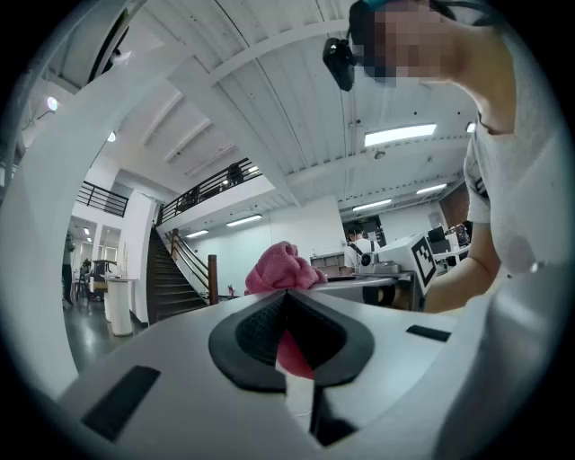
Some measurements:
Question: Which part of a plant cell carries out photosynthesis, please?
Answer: The chloroplast

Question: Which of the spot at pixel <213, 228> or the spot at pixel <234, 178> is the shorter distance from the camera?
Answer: The spot at pixel <234, 178>.

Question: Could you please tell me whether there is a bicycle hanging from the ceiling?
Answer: No, there isn't.

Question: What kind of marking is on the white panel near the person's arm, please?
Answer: A black-and-white square marker pattern

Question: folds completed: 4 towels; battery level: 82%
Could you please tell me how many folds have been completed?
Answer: 4 towels

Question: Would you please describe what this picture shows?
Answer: A wide-angle view from a gripper shows a crumpled pink cloth ahead, a person in a light T-shirt on the right, and a large white indoor space with a staircase and ceiling lights.

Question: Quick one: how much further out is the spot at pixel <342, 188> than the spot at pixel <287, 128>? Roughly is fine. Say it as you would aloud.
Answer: Five feet.

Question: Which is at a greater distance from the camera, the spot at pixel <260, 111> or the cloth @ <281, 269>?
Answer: The spot at pixel <260, 111>.

